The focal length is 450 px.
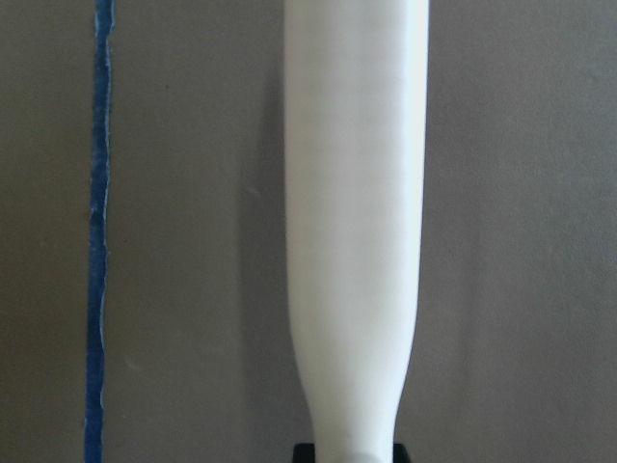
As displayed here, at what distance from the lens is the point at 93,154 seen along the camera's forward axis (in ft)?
0.733

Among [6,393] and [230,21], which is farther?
[6,393]

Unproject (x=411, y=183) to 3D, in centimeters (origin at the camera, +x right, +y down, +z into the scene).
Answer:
(2.5, -1.2, 11.2)

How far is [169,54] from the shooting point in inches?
8.55

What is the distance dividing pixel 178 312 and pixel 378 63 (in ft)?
0.554

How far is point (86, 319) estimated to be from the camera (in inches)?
9.07

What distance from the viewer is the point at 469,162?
21.4 cm

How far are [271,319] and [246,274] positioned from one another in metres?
0.026

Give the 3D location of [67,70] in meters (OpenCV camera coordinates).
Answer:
(-0.120, -0.079, 0.220)

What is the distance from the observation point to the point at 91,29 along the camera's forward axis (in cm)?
21.8

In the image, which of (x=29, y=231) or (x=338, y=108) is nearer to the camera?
(x=338, y=108)

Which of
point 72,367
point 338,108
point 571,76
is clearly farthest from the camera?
point 72,367

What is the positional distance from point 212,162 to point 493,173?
0.447 ft

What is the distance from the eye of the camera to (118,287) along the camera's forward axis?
0.228m

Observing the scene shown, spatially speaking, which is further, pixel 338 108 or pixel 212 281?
pixel 212 281

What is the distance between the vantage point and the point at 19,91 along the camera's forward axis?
0.222 metres

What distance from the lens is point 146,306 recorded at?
22.8 cm

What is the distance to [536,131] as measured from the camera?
0.693 feet

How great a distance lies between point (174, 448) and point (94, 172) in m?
0.148

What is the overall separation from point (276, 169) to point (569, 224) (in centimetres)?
14.4

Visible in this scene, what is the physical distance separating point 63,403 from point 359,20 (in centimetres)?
23.9

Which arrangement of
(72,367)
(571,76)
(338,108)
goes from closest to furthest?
(338,108), (571,76), (72,367)

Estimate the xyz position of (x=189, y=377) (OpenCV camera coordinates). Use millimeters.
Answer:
(-62, 76, 230)
